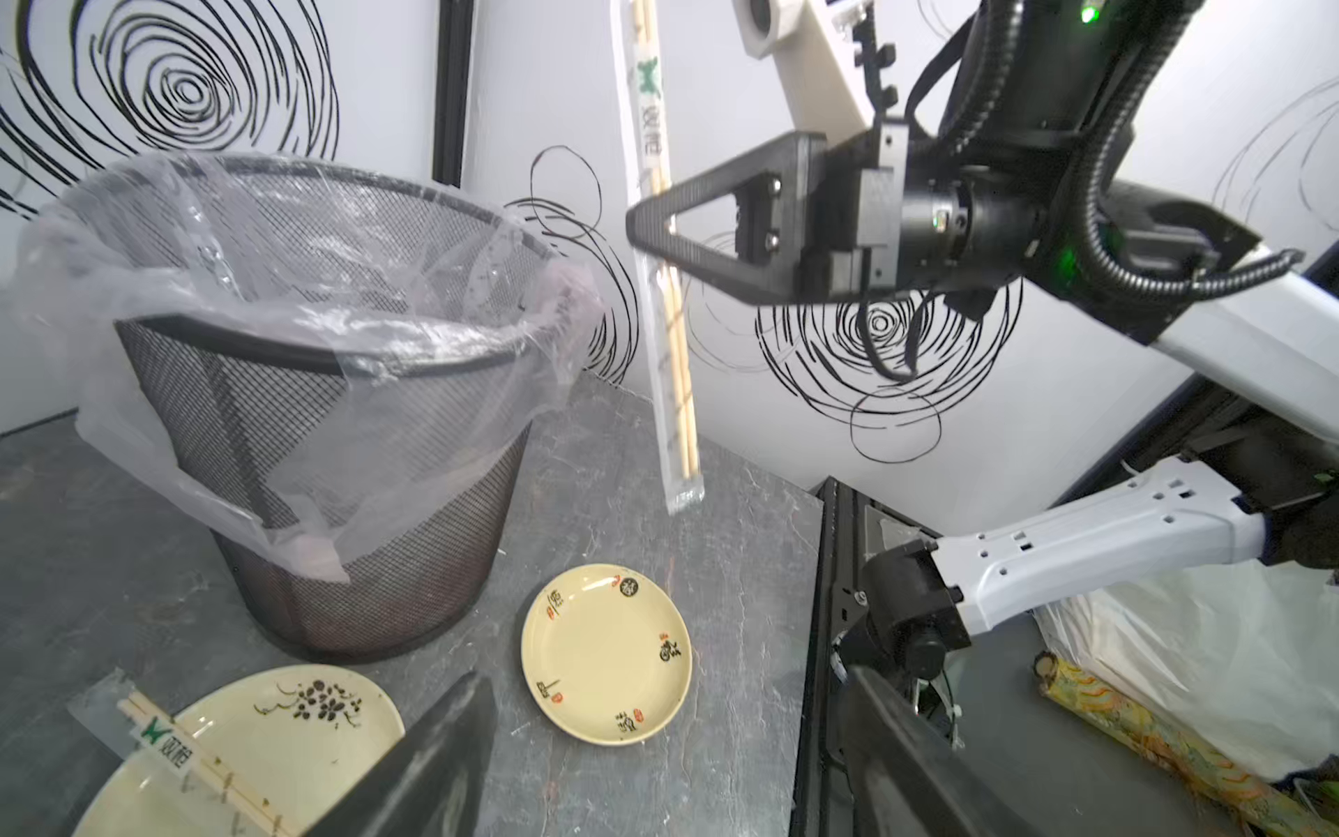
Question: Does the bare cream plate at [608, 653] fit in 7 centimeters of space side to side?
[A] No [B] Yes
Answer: A

